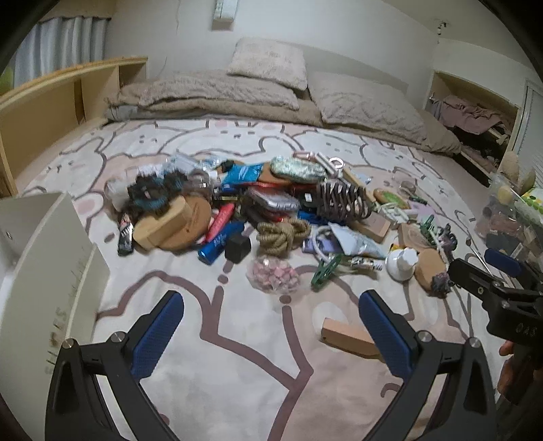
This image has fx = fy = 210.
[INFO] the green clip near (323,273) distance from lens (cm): 24.2
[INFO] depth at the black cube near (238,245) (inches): 10.0
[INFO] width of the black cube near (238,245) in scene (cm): 3.2
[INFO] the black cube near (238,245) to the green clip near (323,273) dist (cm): 10.9
